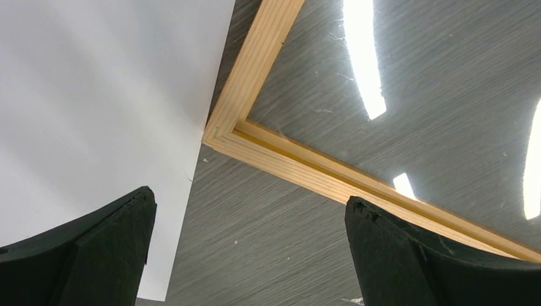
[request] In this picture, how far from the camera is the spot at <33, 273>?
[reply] 6.4cm.
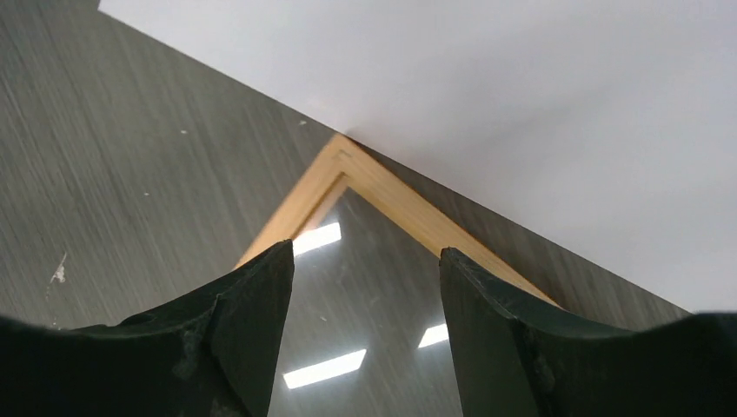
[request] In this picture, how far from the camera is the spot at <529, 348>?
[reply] 6.5cm.
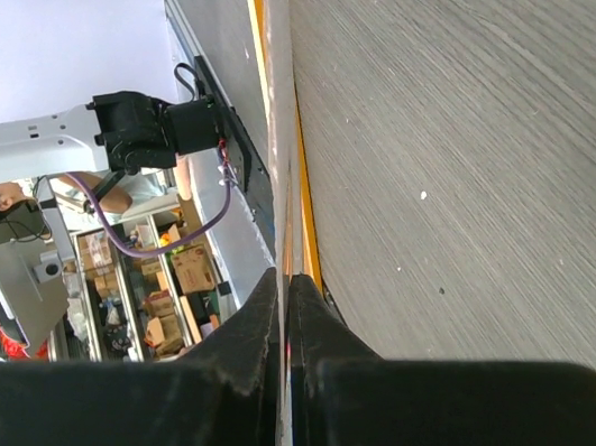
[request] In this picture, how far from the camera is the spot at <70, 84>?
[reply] 83.1cm.
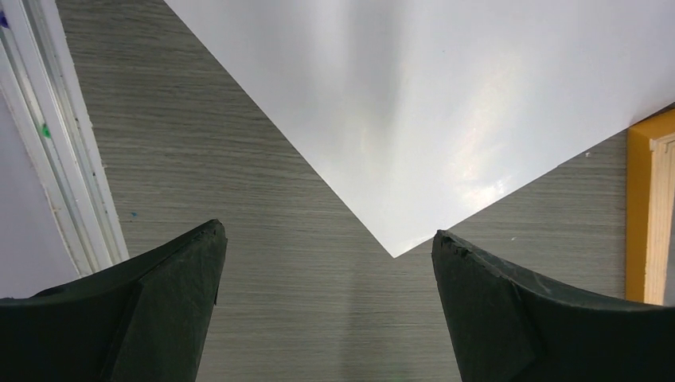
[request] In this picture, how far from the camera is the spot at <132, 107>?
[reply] 18.0cm.
